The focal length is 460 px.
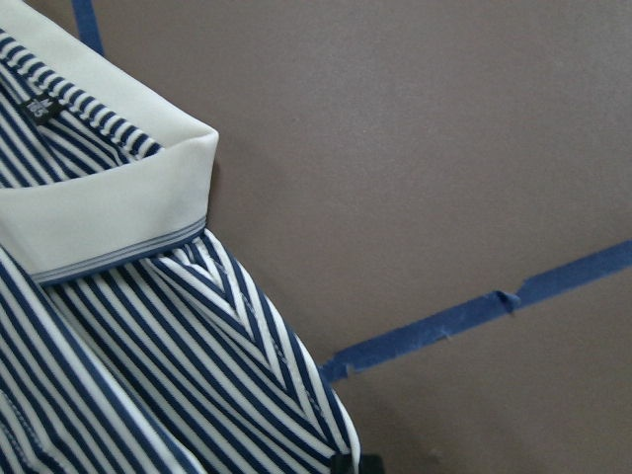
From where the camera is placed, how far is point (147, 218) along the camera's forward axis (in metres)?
0.181

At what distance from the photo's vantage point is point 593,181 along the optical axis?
0.194 metres

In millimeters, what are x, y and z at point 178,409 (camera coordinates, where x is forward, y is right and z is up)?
(166, -51, -63)

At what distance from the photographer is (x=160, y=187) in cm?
18.3

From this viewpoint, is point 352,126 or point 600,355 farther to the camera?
point 352,126

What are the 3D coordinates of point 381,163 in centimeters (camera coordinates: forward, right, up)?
(20.0, 2.8, 3.2)

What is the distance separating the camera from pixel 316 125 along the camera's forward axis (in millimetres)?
208

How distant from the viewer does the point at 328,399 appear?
0.516 ft

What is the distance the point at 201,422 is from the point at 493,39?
0.700 ft

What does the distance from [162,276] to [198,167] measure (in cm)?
4.6

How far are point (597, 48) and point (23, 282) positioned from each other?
26.8cm

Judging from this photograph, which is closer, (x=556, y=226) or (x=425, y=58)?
(x=556, y=226)

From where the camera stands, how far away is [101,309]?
0.176 metres

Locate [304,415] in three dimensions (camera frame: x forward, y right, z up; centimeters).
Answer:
(16.0, -0.4, -6.3)

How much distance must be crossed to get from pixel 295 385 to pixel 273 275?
0.046 metres

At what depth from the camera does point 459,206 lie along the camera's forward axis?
7.58 inches

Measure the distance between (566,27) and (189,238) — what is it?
0.670ft

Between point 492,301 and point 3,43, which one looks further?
point 3,43

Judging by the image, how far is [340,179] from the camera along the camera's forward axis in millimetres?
199

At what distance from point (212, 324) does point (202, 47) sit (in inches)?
5.45

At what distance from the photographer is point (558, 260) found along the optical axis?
183 mm
